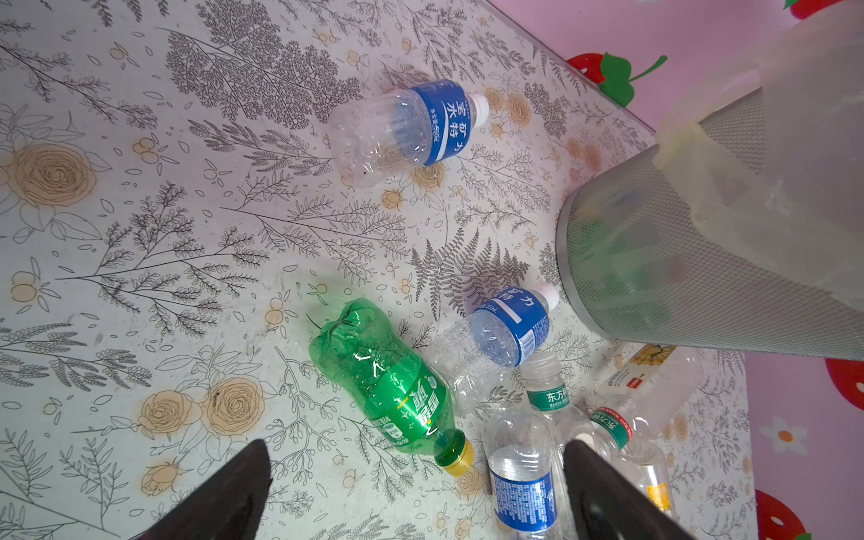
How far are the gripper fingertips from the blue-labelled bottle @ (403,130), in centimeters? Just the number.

22.5

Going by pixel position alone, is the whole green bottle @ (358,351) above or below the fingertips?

above

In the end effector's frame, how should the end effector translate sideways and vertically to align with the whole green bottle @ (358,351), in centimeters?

left 4.1 / down 4.8

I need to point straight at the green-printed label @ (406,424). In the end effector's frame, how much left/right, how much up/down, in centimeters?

left 0.8 / down 9.7

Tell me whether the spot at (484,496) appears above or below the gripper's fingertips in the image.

below

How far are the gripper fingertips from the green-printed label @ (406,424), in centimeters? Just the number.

13.5

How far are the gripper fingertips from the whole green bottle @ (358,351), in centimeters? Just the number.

12.6

